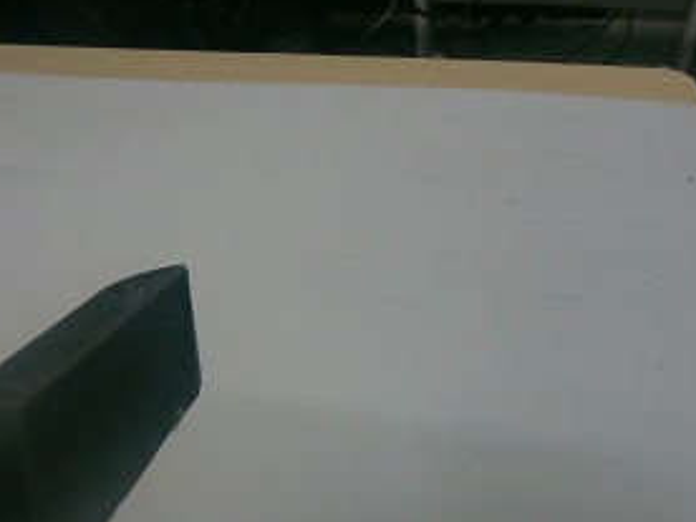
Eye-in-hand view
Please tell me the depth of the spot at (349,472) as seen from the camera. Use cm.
~19.8 centimetres
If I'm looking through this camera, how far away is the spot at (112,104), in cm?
~43.1 centimetres
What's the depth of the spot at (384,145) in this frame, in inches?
~13.5 inches
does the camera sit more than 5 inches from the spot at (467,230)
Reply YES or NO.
YES
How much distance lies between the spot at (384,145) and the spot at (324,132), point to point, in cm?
~4.5 centimetres
